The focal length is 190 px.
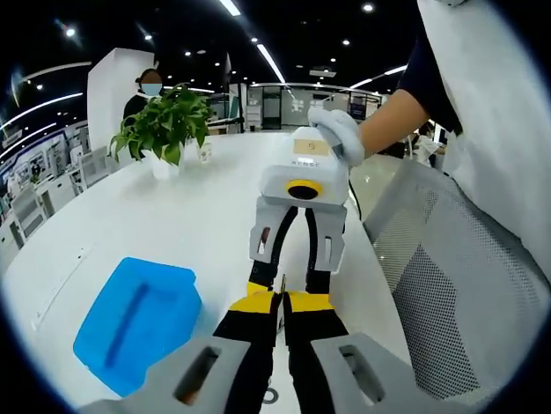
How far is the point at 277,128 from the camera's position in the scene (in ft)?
17.658

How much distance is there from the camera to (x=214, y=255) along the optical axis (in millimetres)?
279

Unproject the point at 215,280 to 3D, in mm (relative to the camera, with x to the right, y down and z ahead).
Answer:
(-84, 102, 235)

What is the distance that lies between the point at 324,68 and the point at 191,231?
5.773 meters

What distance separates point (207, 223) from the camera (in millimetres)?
360

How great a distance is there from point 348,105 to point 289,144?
6.145 meters

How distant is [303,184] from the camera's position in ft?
0.420

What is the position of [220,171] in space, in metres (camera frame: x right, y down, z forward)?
(-0.202, -0.131, 0.654)

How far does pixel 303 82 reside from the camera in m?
4.924

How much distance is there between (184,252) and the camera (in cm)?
28.1

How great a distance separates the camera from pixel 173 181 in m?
0.583

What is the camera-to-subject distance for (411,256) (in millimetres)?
234

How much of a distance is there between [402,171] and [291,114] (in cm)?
566.9

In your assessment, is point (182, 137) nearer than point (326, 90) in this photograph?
Yes

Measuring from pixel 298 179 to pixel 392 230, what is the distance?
26.7 centimetres

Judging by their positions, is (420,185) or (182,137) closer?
(420,185)
